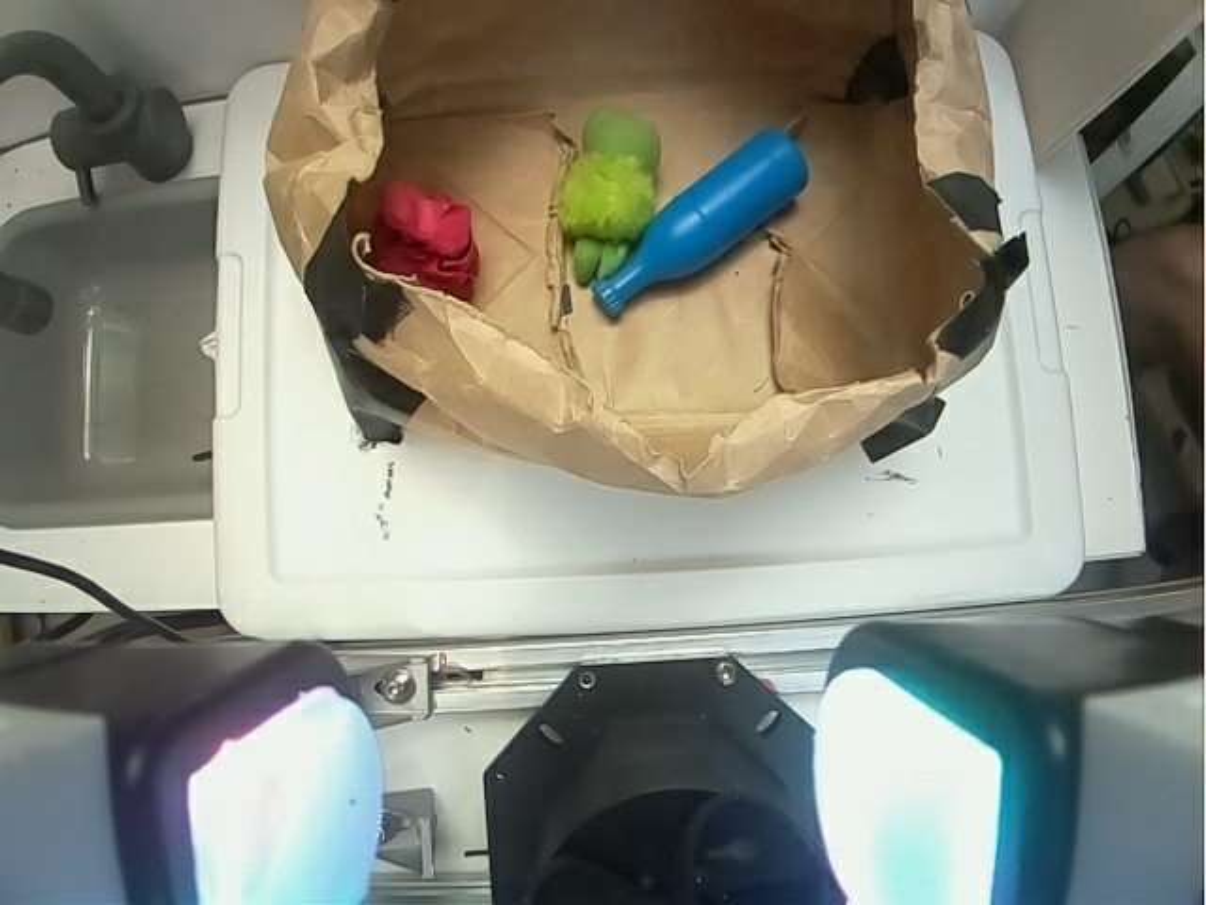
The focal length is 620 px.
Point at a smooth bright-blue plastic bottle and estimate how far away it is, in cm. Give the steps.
Position in the image: (700, 219)
Edge pixels: (595, 301), (801, 151)
Size in pixels = √((801 − 595)² + (301 − 151)²) = 255 px
True size ≈ 11.1 cm
Distance = focal length × true size / size in pixels = 620 × 11.1 / 255 = 27.0 cm
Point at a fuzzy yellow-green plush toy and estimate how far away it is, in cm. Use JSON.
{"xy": [607, 189], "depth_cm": 26.6}
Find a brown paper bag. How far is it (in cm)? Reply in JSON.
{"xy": [568, 408], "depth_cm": 16.6}
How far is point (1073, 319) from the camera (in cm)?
28.9
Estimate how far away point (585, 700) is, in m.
0.265
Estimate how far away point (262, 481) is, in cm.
29.3
